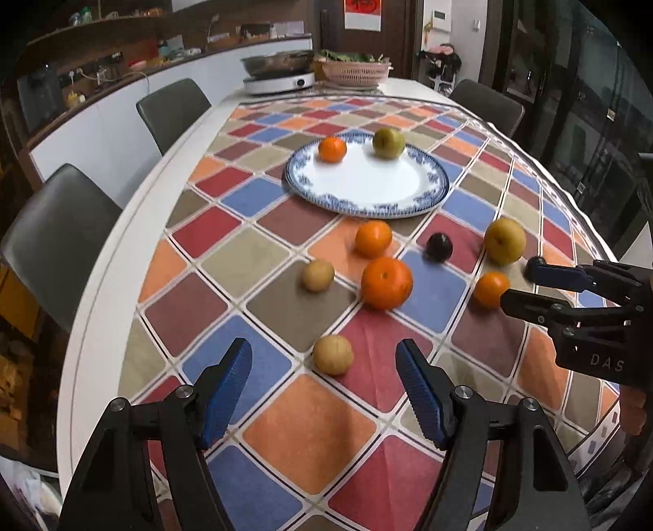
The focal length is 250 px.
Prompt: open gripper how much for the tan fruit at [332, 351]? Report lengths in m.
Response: Around 0.027 m

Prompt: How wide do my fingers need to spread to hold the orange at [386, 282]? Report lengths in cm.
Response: Around 3.9 cm

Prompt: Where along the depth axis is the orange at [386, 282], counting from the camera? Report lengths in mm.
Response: Around 177 mm

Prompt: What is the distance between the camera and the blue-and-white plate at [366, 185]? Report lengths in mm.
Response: Around 296 mm

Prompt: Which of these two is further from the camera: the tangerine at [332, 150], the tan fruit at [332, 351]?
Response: The tangerine

